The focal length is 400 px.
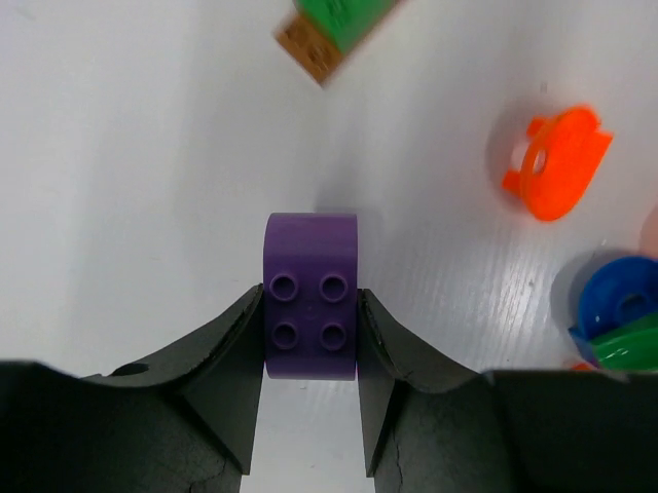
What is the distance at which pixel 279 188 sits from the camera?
0.200 m

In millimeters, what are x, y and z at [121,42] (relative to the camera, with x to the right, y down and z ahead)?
(-107, -108, 208)

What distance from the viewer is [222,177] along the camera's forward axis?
0.672 ft

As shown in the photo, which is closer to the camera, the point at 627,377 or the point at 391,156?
the point at 627,377

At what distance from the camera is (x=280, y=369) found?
13.5 centimetres

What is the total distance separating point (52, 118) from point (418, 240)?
0.207 m

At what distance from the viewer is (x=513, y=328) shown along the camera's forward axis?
18.7 centimetres

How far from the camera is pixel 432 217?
189 millimetres

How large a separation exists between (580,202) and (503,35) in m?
0.082

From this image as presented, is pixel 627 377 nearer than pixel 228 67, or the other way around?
pixel 627 377

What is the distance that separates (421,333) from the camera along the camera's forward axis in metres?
0.195

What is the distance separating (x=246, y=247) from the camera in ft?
0.675

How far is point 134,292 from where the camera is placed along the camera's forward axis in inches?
8.62

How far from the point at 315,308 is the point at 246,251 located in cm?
8.5

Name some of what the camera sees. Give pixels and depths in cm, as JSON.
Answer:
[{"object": "purple brick", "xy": [312, 298], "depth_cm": 13.1}]

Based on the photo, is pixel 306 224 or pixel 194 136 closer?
pixel 306 224

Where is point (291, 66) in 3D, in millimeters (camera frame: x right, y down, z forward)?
(-17, -89, 194)

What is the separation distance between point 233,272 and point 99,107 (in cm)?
11.5
